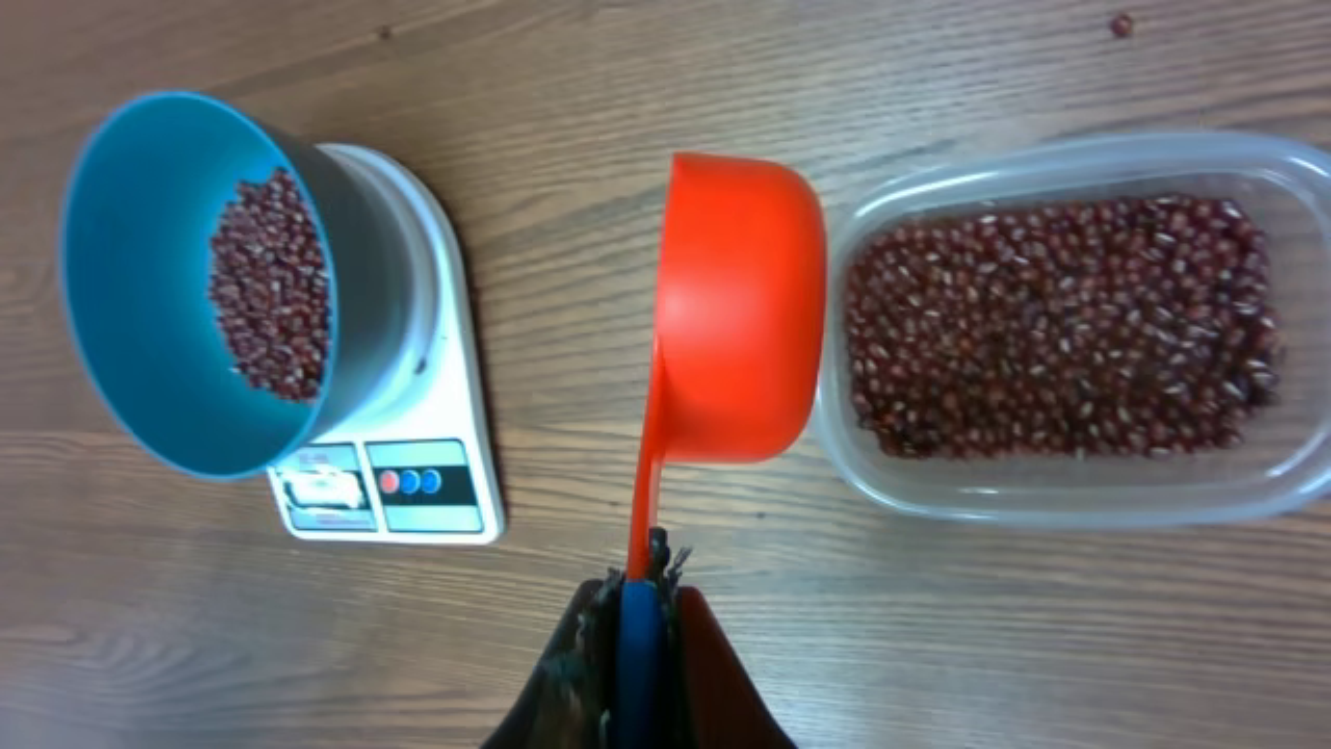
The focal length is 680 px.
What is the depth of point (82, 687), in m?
0.54
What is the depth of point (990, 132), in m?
0.27
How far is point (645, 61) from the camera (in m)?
0.31
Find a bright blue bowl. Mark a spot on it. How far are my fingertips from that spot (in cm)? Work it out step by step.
Where the fingertips would meet: pixel (658, 619), depth ≈ 9.5 cm
Bright blue bowl: pixel (177, 146), depth ≈ 31.6 cm
Ahead = object depth − fingertip depth = 31.6 − 9.5 = 22.1 cm
Right of the fingertips ≈ -22.8 cm
Down from the fingertips ≈ -14.1 cm
Straight-line distance = √(ahead² + right² + down²) = √(22.1² + (-22.8)² + (-14.1)²) = 34.7 cm
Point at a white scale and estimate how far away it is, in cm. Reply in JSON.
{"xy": [389, 481], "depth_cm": 37.7}
